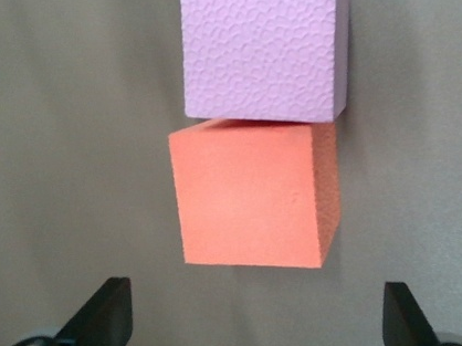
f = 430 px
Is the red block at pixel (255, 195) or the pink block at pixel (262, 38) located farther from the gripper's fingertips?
pink block
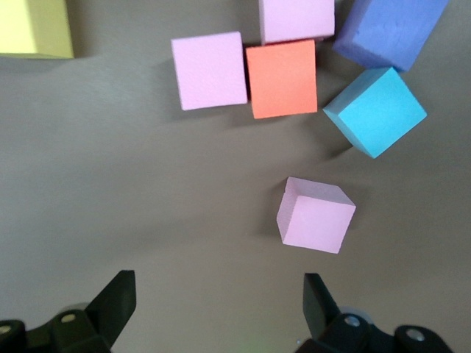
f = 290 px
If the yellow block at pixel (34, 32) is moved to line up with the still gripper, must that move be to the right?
Yes.
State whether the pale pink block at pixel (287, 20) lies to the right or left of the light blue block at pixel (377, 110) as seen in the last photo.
left
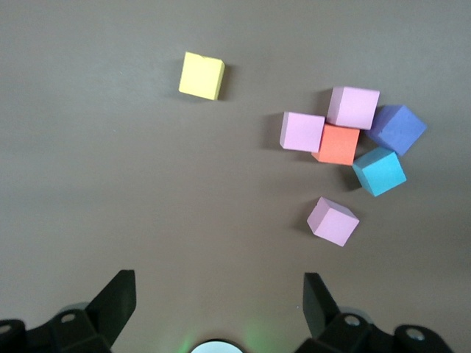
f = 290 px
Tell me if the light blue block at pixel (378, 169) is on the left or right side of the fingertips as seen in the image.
right
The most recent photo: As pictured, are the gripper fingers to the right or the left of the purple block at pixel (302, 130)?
left
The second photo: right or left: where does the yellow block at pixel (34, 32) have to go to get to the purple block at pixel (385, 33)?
right
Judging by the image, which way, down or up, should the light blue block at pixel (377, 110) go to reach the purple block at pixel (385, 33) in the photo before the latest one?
up
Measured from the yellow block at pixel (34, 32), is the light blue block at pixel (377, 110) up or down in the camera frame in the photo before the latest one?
down
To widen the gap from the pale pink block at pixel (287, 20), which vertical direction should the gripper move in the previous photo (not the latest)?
down
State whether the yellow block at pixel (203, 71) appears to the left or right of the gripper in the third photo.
left
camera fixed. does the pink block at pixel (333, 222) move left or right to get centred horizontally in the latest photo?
left
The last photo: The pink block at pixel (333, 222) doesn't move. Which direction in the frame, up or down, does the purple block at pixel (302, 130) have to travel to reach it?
down
